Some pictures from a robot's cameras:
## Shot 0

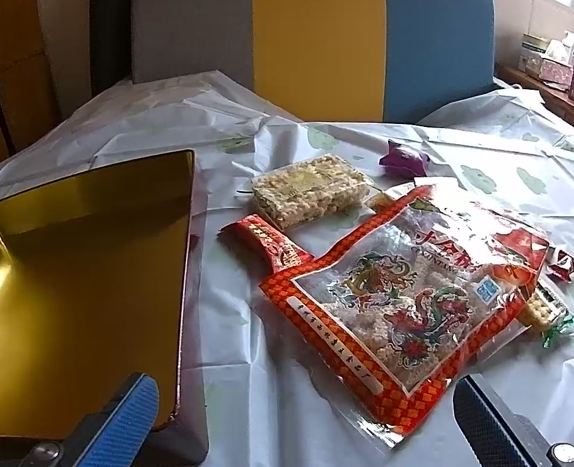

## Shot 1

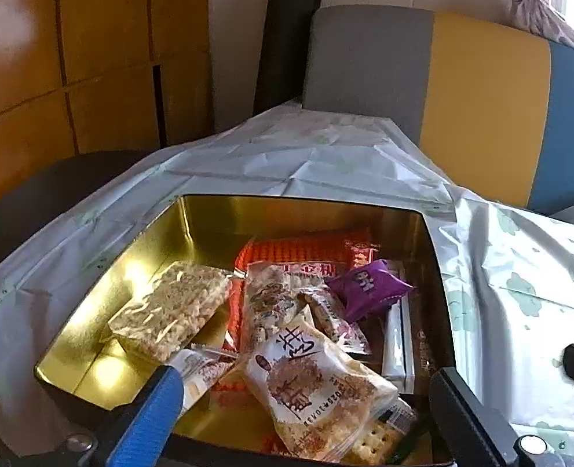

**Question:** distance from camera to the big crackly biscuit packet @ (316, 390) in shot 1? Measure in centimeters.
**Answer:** 19.1 centimetres

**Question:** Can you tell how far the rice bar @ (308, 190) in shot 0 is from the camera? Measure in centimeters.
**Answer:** 32.7 centimetres

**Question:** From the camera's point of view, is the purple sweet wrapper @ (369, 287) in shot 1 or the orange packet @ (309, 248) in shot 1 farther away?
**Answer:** the orange packet

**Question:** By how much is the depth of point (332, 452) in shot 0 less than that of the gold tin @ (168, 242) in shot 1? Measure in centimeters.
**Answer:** 22.2 centimetres

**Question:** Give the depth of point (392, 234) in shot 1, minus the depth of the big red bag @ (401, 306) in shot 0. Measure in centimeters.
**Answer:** 15.9 centimetres

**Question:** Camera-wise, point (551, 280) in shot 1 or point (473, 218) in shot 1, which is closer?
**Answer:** point (551, 280) in shot 1

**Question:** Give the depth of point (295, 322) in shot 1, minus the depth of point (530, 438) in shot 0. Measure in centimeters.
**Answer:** 16.8 centimetres

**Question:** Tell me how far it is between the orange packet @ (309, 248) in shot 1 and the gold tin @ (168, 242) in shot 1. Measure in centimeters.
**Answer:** 15.6 centimetres

